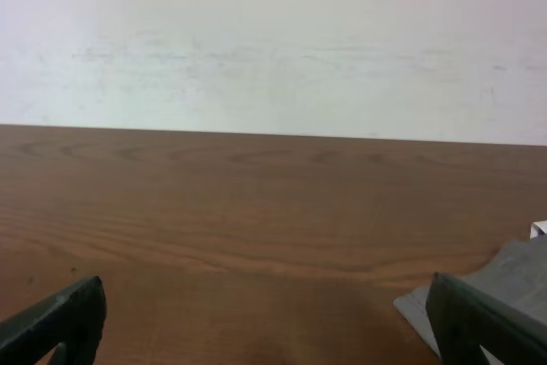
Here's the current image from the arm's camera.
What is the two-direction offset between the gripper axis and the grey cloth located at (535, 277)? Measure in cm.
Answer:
Right by 25.6 cm; down by 13.9 cm.
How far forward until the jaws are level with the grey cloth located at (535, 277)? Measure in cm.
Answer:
17.2 cm.
